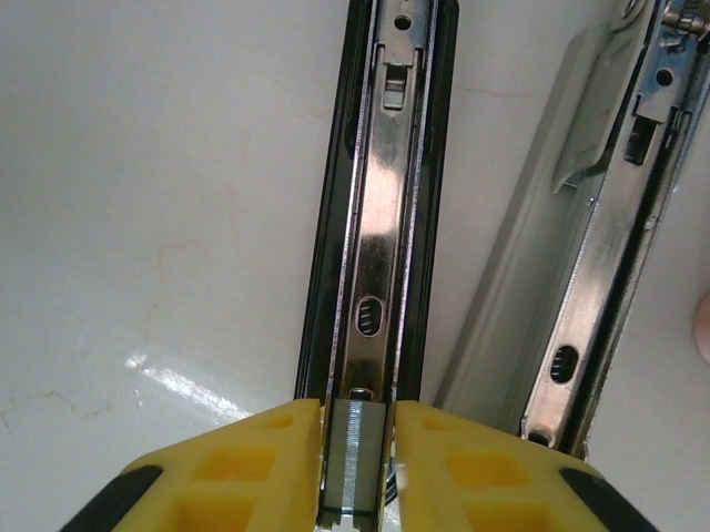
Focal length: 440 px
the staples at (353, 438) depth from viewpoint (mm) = 96
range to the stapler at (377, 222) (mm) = 102
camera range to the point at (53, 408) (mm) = 136
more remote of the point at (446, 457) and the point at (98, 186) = point at (98, 186)
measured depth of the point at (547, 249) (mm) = 113
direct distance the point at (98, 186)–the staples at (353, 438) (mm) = 109
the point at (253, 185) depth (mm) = 132
